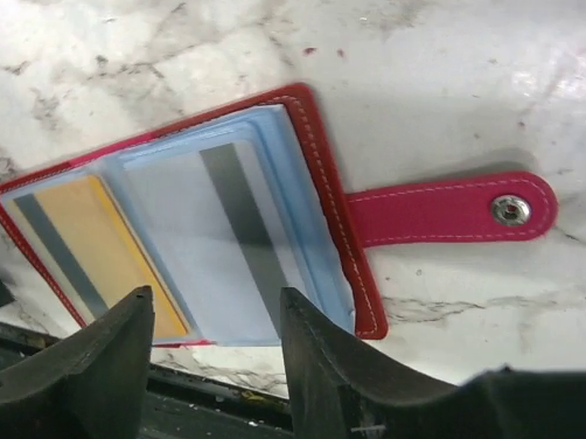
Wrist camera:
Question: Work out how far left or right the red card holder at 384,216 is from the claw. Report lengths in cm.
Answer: 5.6 cm right.

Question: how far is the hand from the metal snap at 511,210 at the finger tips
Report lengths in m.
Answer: Approximately 0.093 m.

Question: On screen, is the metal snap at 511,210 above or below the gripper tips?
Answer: Above.

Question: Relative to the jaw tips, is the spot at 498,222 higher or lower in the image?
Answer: Higher.

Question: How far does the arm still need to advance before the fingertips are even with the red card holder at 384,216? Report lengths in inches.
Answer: Approximately 0.9 in.

